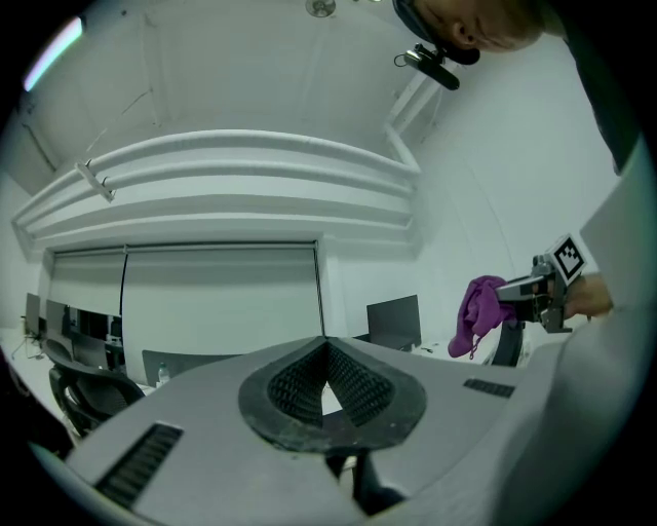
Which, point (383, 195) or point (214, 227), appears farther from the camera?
point (383, 195)

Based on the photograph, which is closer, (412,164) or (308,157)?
(412,164)

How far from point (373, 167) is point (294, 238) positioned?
790mm

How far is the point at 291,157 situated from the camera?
1.276m

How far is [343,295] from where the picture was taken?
1124 millimetres

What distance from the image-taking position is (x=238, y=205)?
103.9 centimetres

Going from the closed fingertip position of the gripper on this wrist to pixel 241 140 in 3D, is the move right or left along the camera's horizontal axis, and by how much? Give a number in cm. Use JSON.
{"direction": "left", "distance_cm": 42.4}

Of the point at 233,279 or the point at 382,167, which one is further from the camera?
the point at 233,279

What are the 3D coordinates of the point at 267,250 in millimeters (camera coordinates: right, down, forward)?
(-493, -94, 1219)

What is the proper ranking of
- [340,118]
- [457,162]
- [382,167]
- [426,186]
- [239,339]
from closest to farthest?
[382,167] → [239,339] → [457,162] → [426,186] → [340,118]

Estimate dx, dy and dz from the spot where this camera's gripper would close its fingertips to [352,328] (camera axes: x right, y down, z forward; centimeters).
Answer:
(17.5, 43.5, 95.9)

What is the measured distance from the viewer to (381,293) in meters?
1.238

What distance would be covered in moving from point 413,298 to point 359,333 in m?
0.511

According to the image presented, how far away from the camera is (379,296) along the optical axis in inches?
48.05

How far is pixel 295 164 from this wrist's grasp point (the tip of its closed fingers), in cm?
98.2

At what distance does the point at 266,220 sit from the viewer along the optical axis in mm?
1065

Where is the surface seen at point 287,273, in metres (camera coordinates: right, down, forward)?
(-0.319, 0.099, 1.219)

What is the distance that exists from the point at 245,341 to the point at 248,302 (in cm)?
28.8

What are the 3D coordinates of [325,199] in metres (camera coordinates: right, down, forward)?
(-0.013, -0.485, 1.164)

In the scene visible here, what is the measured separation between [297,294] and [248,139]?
105.7 cm

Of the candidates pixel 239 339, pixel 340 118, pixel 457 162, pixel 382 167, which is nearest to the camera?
pixel 382 167

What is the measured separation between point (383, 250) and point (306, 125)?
1757 millimetres

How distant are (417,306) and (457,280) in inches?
18.16

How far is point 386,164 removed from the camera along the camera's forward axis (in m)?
0.852

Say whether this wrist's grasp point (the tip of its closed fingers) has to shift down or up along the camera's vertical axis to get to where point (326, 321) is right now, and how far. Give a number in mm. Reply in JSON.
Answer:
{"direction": "down", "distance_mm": 391}

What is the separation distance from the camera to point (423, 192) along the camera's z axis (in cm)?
144.4

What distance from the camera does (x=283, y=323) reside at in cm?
109.7
